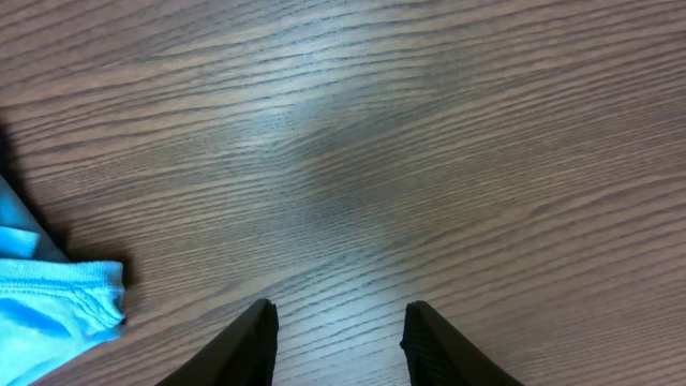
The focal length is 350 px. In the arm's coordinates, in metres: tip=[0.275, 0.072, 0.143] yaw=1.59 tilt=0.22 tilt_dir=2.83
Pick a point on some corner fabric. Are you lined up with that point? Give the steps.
Corner fabric: at (60, 295)
Spot straight below the gripper: (325, 193)
Gap right in the image ≈ -0.180 m
Gap up in the image ≈ -0.066 m
Image right, in the arm's axes = (cos(yaw), sin(yaw)) = (cos(1.59), sin(1.59)) = (-0.019, 1.000)
Image up, in the arm's axes = (-sin(yaw), cos(yaw)) = (-1.000, -0.019)
Move = gap right · image right + gap up · image up = -0.180 · (-0.019, 1.000) + (-0.066) · (-1.000, -0.019) = (0.069, -0.179) m
Target = tip + move = (0.275, 0.072) + (0.069, -0.179) = (0.344, -0.107) m
Distance to move = √(0.069² + (-0.179)²) = 0.192 m
Lined up (within 0.02 m)? 0.192 ≥ 0.02, so no
